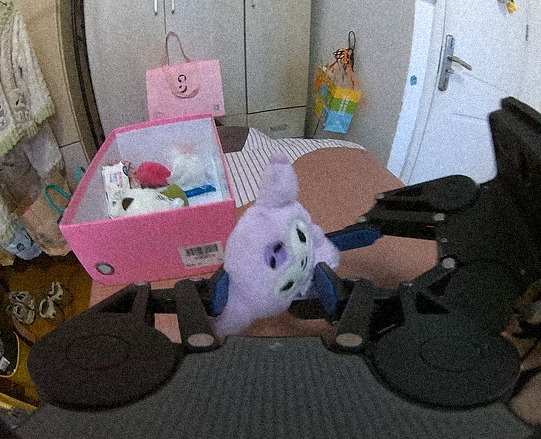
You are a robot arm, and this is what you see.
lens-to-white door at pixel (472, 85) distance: 0.69 metres
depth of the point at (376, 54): 0.72 metres
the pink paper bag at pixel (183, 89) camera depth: 0.88 metres
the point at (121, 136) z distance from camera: 0.41 metres
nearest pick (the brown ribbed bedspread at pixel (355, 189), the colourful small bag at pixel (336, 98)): The brown ribbed bedspread
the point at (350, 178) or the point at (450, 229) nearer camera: The point at (450, 229)
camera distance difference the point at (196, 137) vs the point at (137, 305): 0.39 metres
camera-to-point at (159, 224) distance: 0.23 metres
